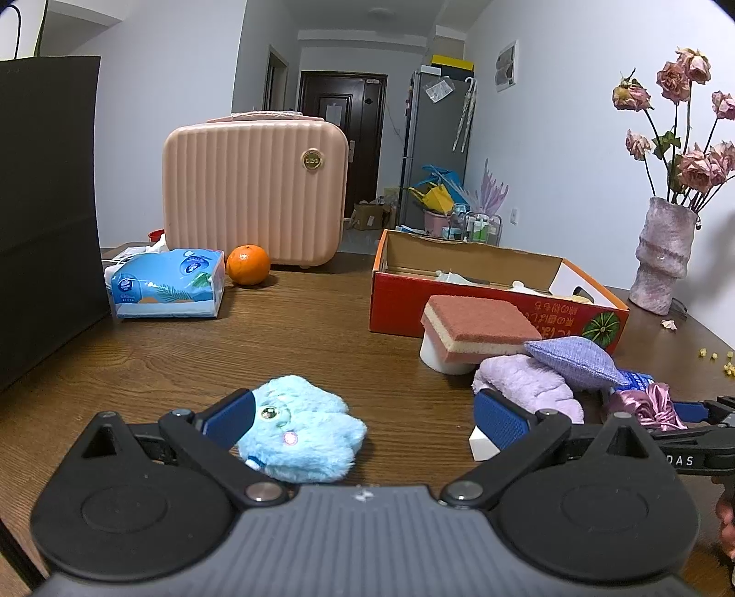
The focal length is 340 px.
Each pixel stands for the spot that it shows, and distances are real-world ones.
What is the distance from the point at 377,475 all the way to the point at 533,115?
196.0 cm

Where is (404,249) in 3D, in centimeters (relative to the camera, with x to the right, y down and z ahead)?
(6.4, -9.6, 56.1)

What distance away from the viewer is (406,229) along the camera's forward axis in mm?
2942

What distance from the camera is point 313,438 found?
18.8 centimetres

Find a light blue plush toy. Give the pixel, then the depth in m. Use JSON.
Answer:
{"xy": [301, 427], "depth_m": 0.193}

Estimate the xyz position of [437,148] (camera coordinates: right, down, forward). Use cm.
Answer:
(63.1, -140.5, 275.8)

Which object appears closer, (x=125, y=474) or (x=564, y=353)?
(x=125, y=474)

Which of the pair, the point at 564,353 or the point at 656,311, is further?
the point at 656,311

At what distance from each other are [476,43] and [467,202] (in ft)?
5.626

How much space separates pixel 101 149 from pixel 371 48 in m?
3.515

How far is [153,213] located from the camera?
250.7 cm

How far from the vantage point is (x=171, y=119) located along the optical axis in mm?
2169

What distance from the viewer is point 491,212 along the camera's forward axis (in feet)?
7.115

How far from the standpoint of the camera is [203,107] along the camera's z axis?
2.161m

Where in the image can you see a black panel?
[46, 211]

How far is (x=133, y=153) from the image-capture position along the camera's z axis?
2254 millimetres

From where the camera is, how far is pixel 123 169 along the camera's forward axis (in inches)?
90.85

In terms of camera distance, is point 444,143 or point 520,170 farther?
point 444,143

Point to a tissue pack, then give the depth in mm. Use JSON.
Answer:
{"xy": [168, 283], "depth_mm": 341}

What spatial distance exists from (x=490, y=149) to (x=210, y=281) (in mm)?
2388

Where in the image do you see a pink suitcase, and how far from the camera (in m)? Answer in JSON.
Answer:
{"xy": [255, 188], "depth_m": 0.472}
